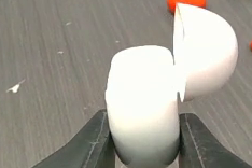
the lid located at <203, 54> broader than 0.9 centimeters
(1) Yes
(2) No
(1) Yes
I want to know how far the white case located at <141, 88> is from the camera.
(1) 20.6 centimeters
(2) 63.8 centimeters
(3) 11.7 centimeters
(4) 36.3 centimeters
(3) 11.7 centimeters
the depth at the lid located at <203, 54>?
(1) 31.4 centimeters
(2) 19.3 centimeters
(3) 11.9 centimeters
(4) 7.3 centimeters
(3) 11.9 centimeters
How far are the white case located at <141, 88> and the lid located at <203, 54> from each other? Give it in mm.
20 millimeters
